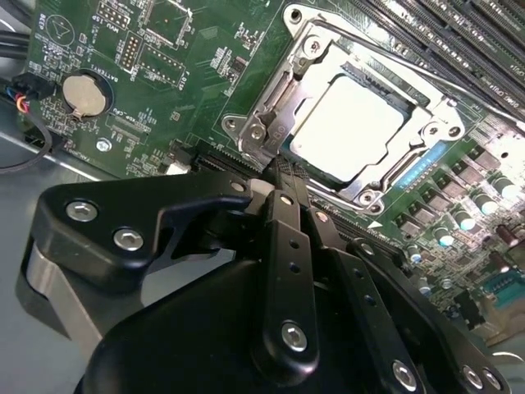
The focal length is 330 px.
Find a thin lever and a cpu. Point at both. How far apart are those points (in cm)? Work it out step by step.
Thin lever: at (391, 57), depth ≈ 13.9 cm
Cpu: at (349, 123), depth ≈ 15.0 cm
Difference in the image plane ≈ 3.0 cm
Depth difference = 15.0 - 13.9 = 1.1 cm
Total distance = sqrt(difference in the image plane^2 + depth difference^2) = sqrt(3.0^2 + 1.1^2) = 3.2 cm
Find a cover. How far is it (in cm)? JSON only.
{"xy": [305, 61], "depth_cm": 13.9}
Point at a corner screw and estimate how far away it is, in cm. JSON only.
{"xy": [256, 132], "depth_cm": 15.8}
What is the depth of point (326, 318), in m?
0.08
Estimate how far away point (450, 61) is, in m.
0.14
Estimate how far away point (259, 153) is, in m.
0.16
